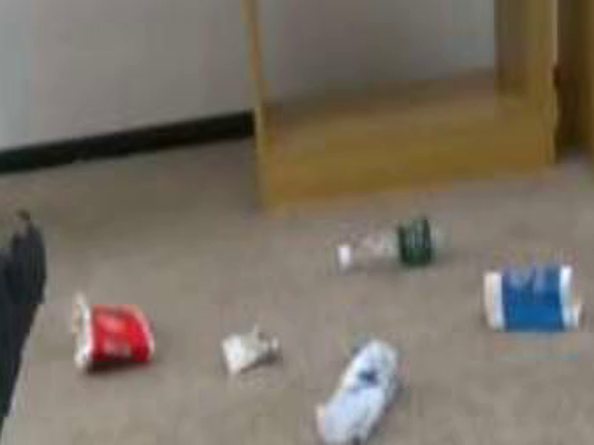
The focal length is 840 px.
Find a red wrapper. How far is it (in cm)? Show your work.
Pixel: (111, 335)
Edges: (74, 333), (150, 333)
Size in pixels = 150 - 74 = 76 px
Real size ≈ 10.6 cm
Distance from the camera = focal length · real size / size in pixels = 840 · 10.6 / 76 = 117.2 cm
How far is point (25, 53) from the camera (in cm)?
200.0
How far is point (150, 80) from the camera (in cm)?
203.1
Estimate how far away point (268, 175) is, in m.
1.626
